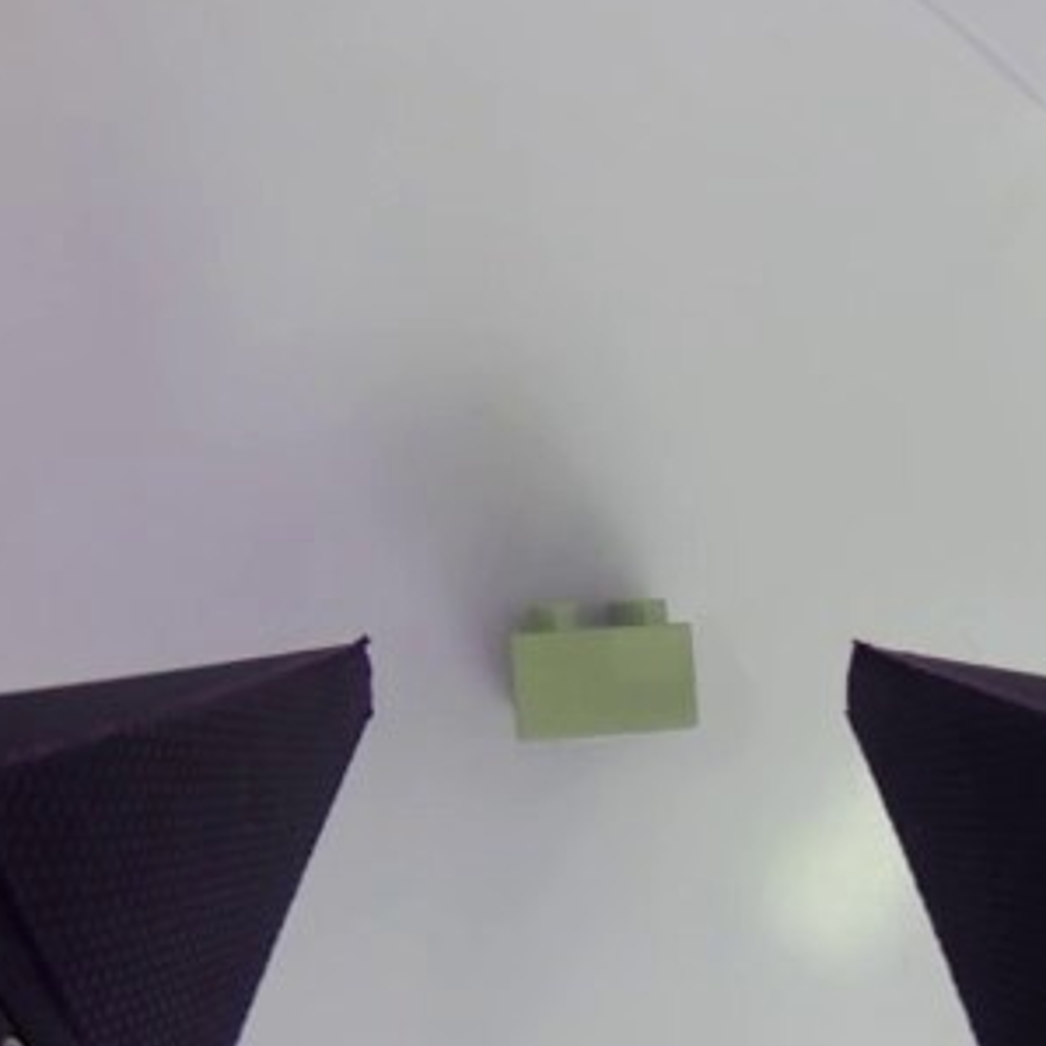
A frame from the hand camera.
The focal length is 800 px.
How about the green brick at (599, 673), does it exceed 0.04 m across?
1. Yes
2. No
2
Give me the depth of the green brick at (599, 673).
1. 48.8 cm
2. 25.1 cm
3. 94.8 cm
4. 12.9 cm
4
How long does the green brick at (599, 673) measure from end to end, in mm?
30 mm
